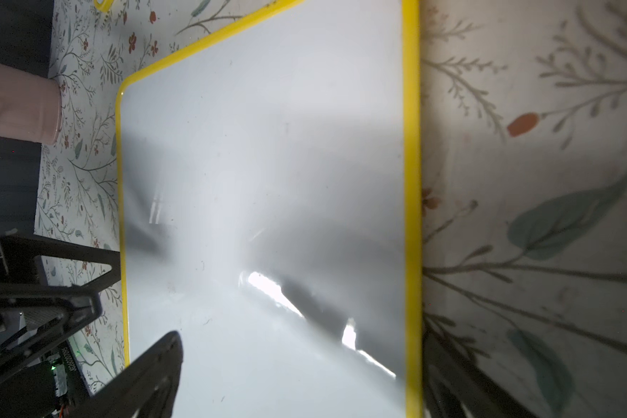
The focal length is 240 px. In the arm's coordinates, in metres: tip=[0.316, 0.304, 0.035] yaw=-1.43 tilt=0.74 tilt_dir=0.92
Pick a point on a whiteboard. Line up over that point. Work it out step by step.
Whiteboard: at (268, 125)
Going straight down, the gripper lands at: (329, 326)
Offset right in the picture ≈ -0.031 m
Offset up in the picture ≈ 0.092 m
Picture right, in the arm's axes = (cos(yaw), sin(yaw)) = (cos(-1.43), sin(-1.43)) = (0.140, -0.990)
Picture up, in the arm's axes = (-sin(yaw), cos(yaw)) = (0.990, 0.140)
Move = offset right × picture right + offset up × picture up = -0.031 × (0.140, -0.990) + 0.092 × (0.990, 0.140) = (0.087, 0.044) m
Target = tip + move = (0.316, 0.304) + (0.087, 0.044) = (0.403, 0.348) m
Length of the move = √(0.087² + 0.044²) = 0.097 m
Lined up to begin with (within 0.02 m)? 0.097 ≥ 0.02, so no
